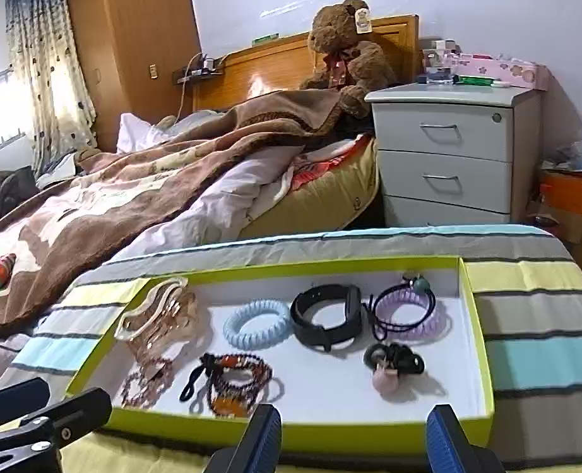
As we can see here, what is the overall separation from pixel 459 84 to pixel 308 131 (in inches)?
18.77

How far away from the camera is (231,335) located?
0.935 feet

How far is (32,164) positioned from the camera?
225.7 centimetres

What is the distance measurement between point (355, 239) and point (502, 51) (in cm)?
115.0

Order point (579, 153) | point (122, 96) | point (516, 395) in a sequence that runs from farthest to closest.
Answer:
point (122, 96) → point (579, 153) → point (516, 395)

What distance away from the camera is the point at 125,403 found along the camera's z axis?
0.243m

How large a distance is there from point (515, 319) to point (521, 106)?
2.728 feet

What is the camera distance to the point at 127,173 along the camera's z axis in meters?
1.431

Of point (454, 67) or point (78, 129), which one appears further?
point (78, 129)

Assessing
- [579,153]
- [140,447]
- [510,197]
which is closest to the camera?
[140,447]

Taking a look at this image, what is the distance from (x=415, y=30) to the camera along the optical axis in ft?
3.955

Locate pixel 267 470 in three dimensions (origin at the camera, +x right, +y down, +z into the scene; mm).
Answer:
(-8, 62, 91)

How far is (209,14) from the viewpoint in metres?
2.052

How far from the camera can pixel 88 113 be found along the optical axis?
7.978 feet

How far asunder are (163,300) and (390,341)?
17.2 cm

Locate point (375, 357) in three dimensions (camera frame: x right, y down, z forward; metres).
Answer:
(0.051, 0.072, 0.223)

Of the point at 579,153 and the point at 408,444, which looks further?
the point at 579,153

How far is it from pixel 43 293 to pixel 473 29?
1452mm

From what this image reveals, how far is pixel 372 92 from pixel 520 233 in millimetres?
887

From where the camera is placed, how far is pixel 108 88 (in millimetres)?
2131

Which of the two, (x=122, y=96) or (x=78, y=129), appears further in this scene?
(x=78, y=129)

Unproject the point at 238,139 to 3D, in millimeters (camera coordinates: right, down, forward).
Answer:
(-161, -294, 1139)

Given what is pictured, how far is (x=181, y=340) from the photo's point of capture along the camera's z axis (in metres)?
0.295
